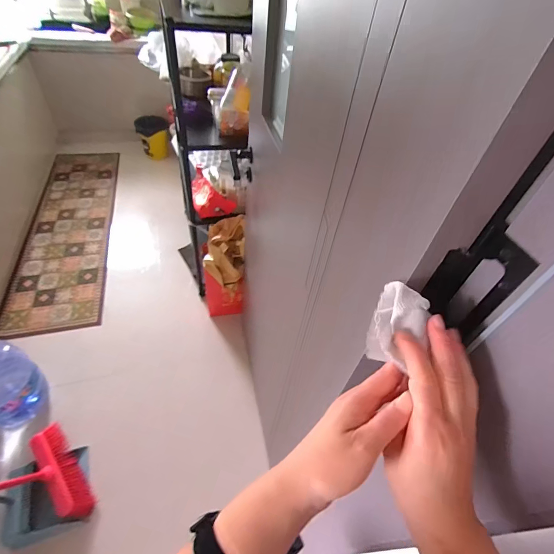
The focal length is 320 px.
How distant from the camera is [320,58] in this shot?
0.51 meters

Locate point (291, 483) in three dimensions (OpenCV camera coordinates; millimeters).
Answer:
(11, 157, 246)

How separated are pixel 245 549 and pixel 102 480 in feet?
4.83

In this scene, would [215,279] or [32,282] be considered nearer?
[215,279]

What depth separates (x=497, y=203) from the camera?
9.73 inches

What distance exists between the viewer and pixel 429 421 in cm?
24.6

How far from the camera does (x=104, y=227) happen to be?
2.25 m

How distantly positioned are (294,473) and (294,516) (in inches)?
1.27

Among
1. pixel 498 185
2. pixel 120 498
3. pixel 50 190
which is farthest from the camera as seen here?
pixel 50 190

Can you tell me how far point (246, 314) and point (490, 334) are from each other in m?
1.43

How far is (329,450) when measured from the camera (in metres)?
0.25

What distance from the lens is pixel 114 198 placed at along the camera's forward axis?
2383 millimetres

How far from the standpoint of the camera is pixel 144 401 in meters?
1.54

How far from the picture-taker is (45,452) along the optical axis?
1217 mm

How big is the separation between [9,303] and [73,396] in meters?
0.74

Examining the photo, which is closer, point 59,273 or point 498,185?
point 498,185

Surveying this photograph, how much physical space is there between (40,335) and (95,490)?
79.4cm

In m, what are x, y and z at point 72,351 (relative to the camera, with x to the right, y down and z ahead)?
(-1.095, 0.397, 1.722)

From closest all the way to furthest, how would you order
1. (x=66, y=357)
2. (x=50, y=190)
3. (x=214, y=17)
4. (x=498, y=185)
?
(x=498, y=185) < (x=214, y=17) < (x=66, y=357) < (x=50, y=190)

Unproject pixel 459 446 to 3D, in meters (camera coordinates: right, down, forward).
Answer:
(0.139, 0.129, 0.246)

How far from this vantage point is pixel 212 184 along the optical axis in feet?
4.70

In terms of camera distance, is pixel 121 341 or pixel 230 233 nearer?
pixel 230 233

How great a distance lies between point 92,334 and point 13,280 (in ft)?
2.01
